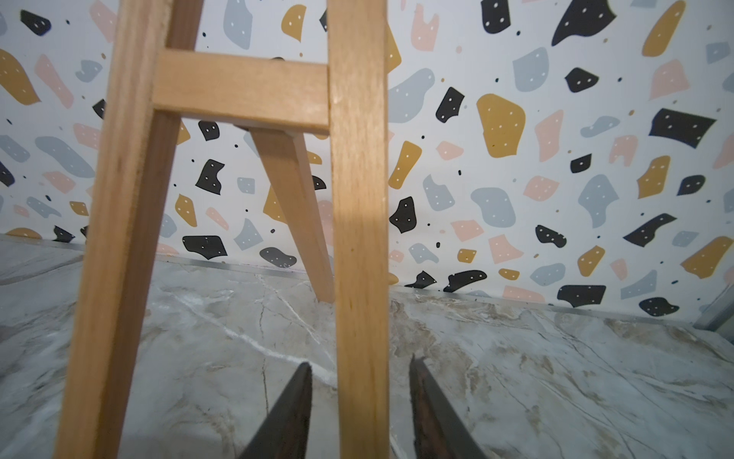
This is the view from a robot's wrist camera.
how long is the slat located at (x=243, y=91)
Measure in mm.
~60 mm
